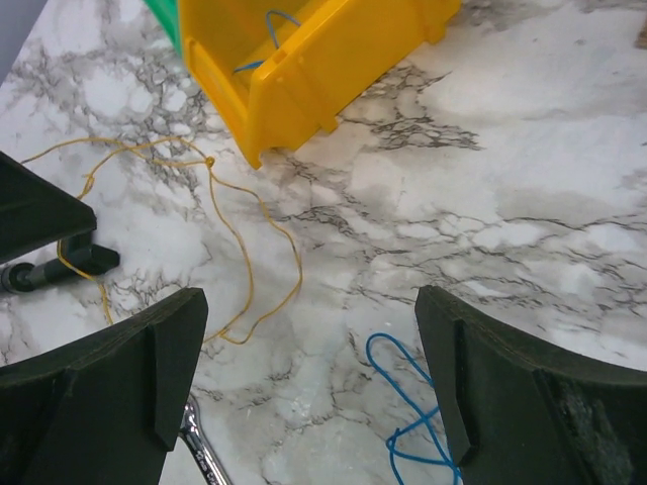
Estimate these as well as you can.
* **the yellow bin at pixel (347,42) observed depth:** 22.0 cm
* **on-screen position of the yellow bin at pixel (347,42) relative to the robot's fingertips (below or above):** Above
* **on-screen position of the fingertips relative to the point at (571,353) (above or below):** Above
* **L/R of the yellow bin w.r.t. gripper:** Right
